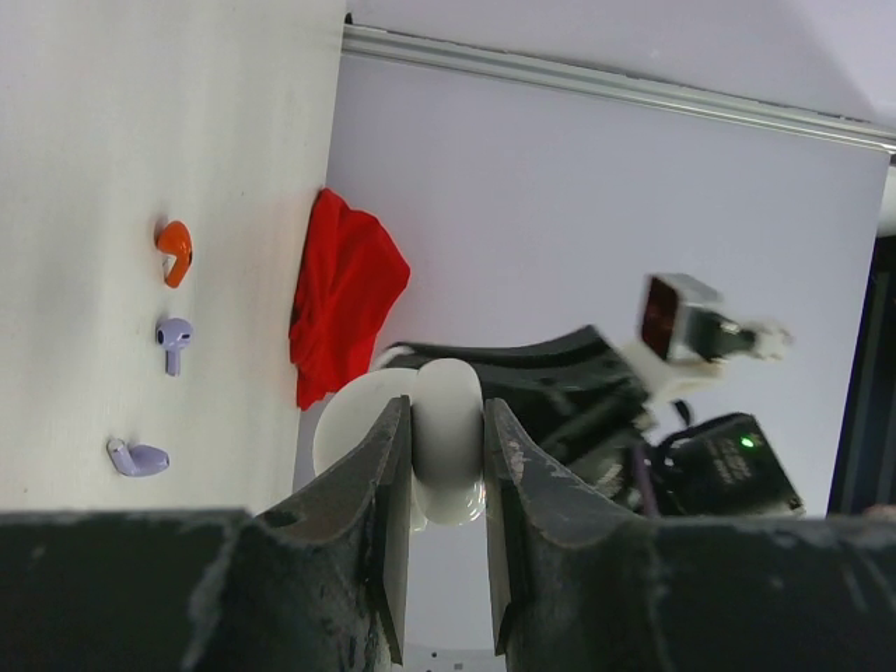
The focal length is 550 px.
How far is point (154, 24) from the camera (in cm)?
21.3
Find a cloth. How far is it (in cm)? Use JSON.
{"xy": [356, 273], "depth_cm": 70.6}
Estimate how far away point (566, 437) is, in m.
0.271
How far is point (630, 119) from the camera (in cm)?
85.0
